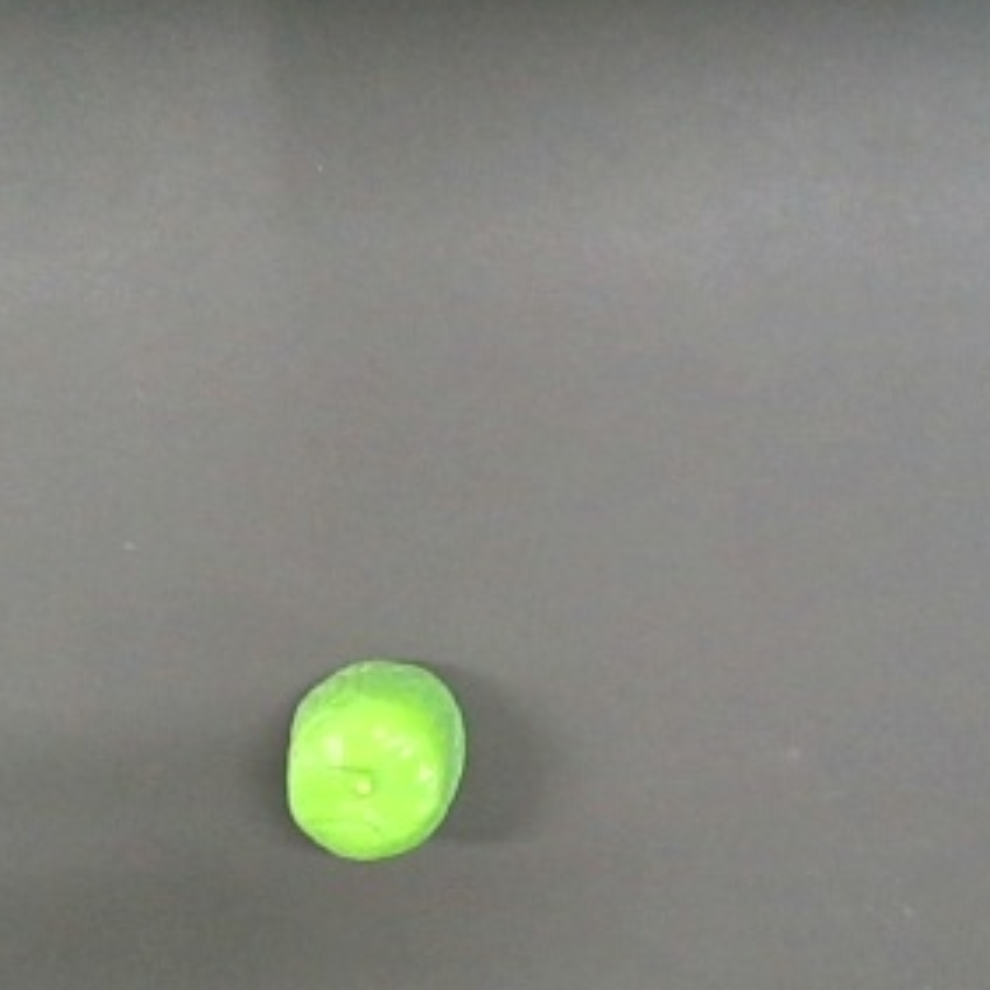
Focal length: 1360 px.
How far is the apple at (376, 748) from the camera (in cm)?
54.1
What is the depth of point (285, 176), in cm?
54.2
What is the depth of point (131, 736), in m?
0.583
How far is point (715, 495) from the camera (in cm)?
55.4
